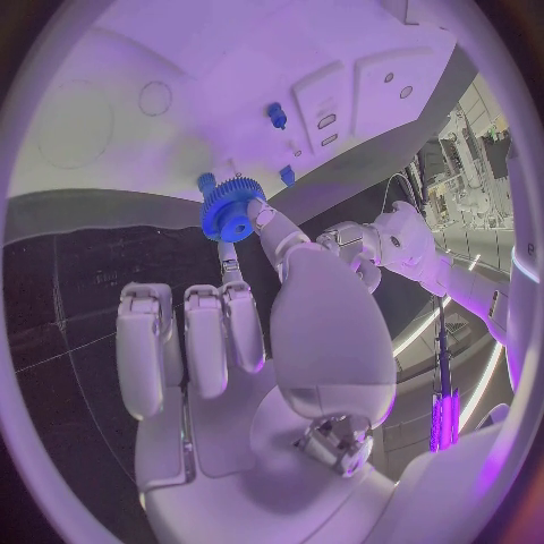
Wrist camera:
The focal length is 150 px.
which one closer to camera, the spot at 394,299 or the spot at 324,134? spot at 324,134
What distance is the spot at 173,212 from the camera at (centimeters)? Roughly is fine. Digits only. 20
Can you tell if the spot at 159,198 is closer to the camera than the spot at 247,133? no
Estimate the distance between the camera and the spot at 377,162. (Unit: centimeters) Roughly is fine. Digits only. 29
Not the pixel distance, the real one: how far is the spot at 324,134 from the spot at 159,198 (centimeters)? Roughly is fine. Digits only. 22
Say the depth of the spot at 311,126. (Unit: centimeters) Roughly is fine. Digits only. 14
